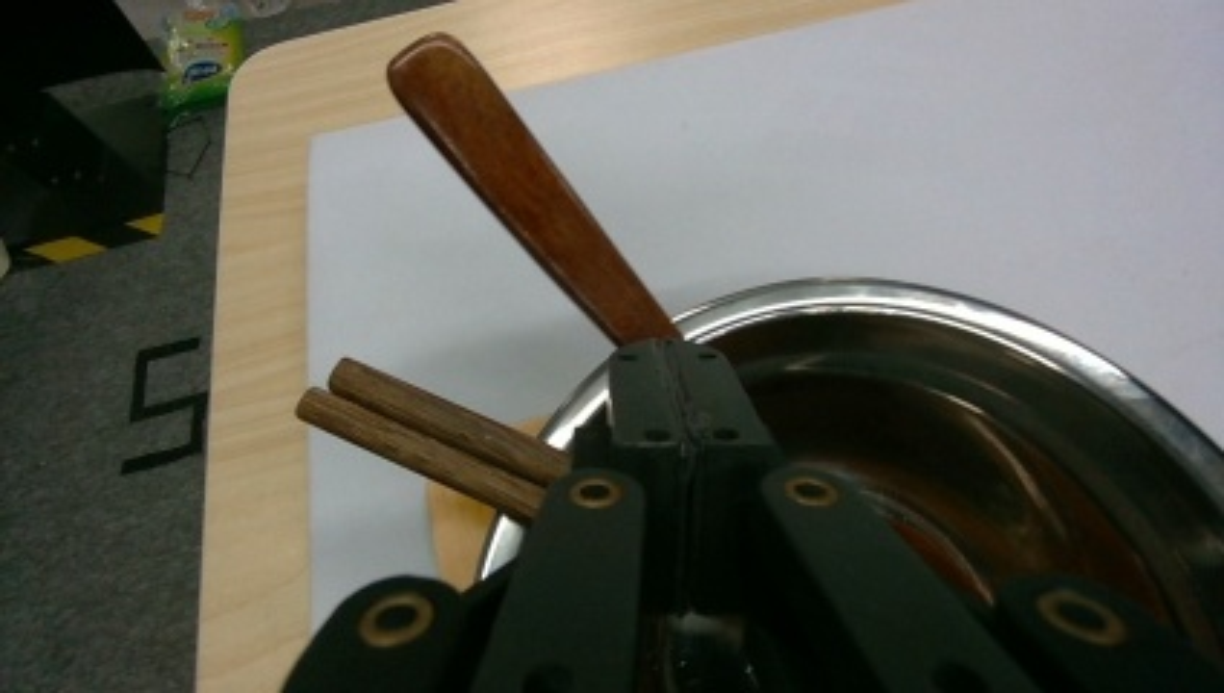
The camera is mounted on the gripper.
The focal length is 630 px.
longest dimension the wooden spoon handle near column 451, row 99 6.8 centimetres
Give your best guess for how wide the wooden spoon handle near column 451, row 99 is. 1.4 centimetres
Measure the straight-line distance from the steel bowl near column 1032, row 466 to the wooden spoon handle near column 451, row 99. 13.4 centimetres
